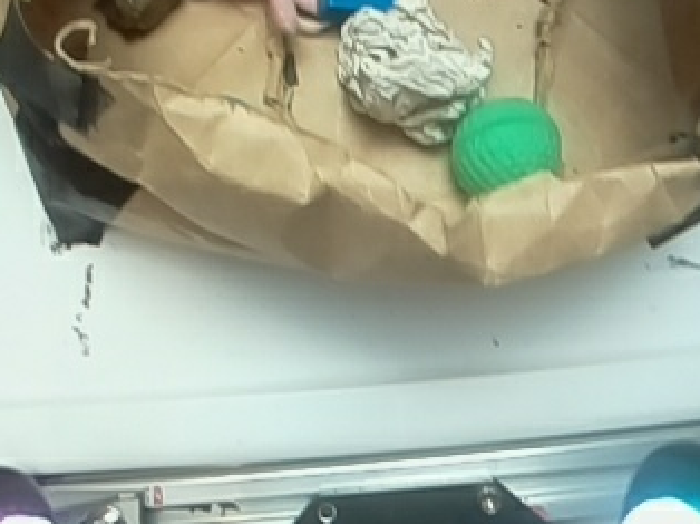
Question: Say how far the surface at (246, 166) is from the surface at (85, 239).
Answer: roughly 5 inches

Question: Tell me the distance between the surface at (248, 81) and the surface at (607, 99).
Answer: roughly 6 inches

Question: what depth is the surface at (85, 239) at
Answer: roughly 12 inches

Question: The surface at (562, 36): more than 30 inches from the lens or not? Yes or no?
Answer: no

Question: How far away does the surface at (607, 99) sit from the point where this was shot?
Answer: roughly 12 inches

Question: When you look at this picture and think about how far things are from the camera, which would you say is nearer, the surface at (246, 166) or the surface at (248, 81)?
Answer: the surface at (246, 166)

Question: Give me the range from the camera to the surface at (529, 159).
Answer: roughly 11 inches

